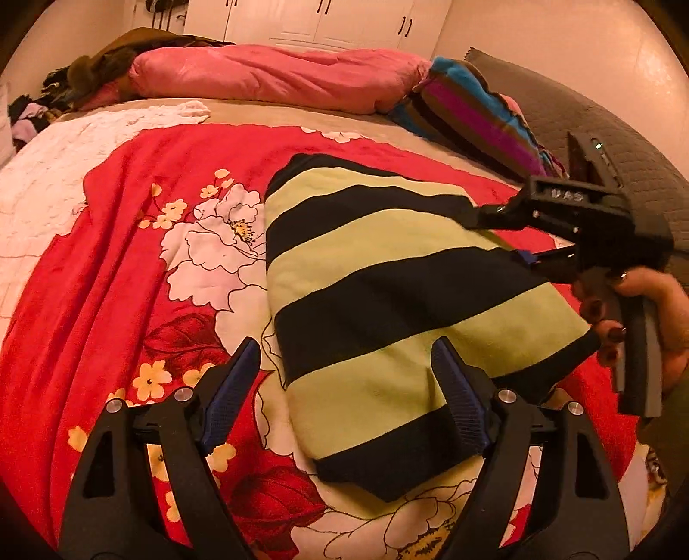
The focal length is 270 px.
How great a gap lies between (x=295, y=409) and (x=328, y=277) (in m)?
0.076

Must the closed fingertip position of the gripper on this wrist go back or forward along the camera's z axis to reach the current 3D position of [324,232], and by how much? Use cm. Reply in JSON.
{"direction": "forward", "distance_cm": 4.3}

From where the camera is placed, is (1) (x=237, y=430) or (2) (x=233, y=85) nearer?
(1) (x=237, y=430)

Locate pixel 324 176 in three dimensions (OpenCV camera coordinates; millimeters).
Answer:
(-17, -83, 212)

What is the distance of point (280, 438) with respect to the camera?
0.411 feet

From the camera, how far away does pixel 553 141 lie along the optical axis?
35.87 inches

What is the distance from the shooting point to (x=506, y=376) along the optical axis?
0.356ft

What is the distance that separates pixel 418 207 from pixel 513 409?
15.1 cm

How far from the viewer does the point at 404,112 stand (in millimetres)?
681

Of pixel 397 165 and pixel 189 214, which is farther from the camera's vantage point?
pixel 397 165

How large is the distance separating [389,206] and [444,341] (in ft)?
0.347

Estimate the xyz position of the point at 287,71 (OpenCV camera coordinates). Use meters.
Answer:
(-0.149, -0.526, 0.526)

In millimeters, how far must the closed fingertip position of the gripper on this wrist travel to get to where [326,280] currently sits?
39

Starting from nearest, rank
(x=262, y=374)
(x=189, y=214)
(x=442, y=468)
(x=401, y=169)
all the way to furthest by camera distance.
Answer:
(x=442, y=468) → (x=262, y=374) → (x=189, y=214) → (x=401, y=169)

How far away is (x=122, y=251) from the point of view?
0.552ft

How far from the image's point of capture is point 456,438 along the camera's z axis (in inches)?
3.94

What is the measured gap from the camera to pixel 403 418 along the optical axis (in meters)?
0.106

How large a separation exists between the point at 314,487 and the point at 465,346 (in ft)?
0.365

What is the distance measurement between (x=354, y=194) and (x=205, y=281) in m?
0.130

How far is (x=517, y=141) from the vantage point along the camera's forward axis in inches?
22.77

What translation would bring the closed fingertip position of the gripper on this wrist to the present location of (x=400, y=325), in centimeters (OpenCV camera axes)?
(2.8, -0.9, -0.2)

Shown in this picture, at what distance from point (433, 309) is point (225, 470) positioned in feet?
0.464

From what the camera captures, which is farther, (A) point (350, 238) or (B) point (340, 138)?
(B) point (340, 138)

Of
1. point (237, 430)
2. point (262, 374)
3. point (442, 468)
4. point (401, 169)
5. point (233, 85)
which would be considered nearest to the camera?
point (442, 468)

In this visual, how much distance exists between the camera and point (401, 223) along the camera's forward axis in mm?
164

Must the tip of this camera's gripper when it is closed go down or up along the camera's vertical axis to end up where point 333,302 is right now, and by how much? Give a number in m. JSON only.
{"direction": "up", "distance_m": 0.020}

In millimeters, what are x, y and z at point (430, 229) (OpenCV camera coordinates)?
(55, -28, 161)
